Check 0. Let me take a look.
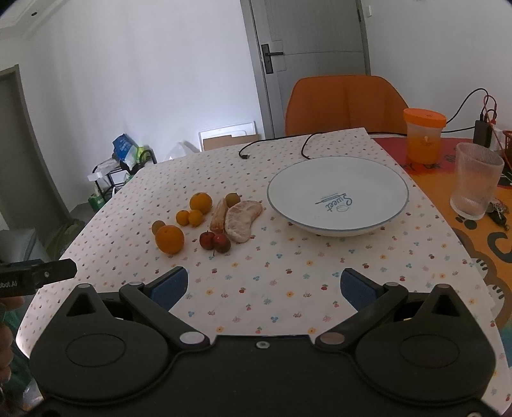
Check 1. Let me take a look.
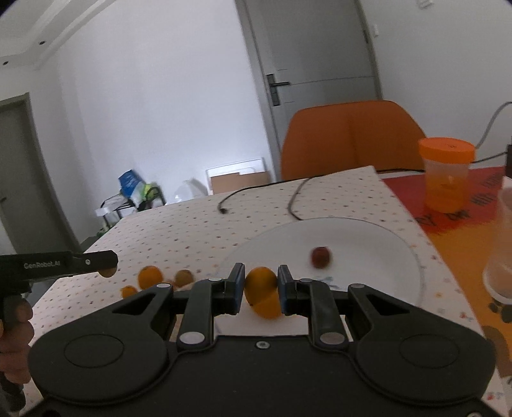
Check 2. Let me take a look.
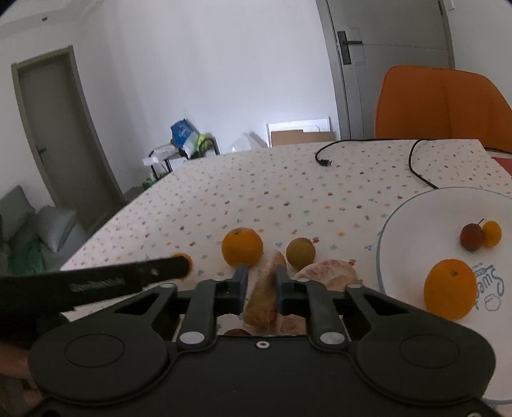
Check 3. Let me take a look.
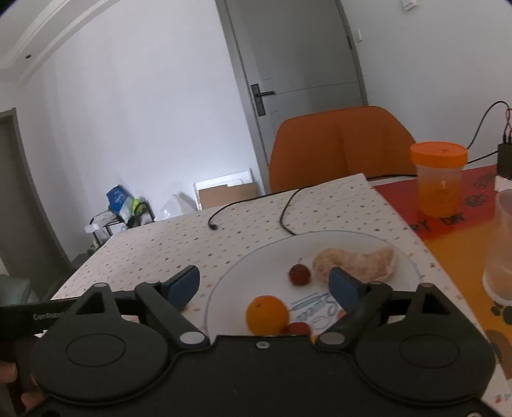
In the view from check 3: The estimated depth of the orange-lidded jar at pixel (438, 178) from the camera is 28.5 centimeters.
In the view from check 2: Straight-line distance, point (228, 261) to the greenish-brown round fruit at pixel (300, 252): 6.9 centimeters.
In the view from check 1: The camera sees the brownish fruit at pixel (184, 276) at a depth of 29.1 centimeters.
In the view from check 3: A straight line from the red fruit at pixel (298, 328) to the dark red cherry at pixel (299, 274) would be 7.7 centimeters long.
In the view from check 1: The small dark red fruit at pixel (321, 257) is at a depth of 26.6 centimeters.
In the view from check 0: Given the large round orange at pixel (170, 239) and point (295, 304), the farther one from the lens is the large round orange at pixel (170, 239).
